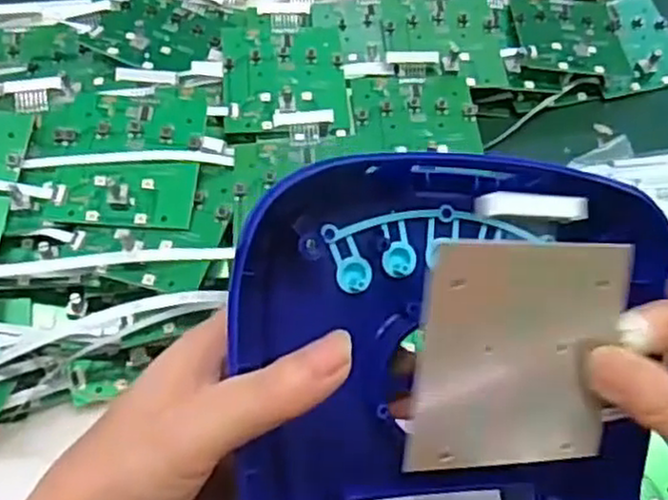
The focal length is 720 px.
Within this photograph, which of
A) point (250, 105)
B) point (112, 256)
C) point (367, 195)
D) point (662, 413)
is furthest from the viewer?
point (250, 105)

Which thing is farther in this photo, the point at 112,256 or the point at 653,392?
the point at 112,256

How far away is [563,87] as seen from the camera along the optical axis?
0.477 m

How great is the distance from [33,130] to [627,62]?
15.33 inches

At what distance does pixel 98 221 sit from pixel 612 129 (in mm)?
332

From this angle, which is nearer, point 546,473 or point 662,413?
point 662,413

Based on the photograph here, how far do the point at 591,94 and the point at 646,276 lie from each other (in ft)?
0.805

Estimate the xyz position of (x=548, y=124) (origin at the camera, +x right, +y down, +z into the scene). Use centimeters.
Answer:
(14.7, -8.6, 48.1)

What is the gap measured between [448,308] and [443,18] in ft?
0.980

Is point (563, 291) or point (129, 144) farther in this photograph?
point (129, 144)

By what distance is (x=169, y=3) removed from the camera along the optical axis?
49.5 centimetres

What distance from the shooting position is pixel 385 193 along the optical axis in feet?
0.914

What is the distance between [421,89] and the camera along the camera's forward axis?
17.66 inches

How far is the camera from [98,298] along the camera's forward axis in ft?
1.328

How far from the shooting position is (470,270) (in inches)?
9.33

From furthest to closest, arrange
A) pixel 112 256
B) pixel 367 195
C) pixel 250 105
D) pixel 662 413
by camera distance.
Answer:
pixel 250 105 → pixel 112 256 → pixel 367 195 → pixel 662 413

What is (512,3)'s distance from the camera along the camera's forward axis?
1.643ft

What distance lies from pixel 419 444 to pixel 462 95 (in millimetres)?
264

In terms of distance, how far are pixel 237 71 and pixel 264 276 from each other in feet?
0.711

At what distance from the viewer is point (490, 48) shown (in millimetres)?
469

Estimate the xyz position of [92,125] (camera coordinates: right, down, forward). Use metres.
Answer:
(-0.134, -0.070, 0.406)

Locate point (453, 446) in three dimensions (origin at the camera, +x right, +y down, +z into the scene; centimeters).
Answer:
(4.1, 6.5, 25.1)

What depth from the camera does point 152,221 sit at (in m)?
0.388
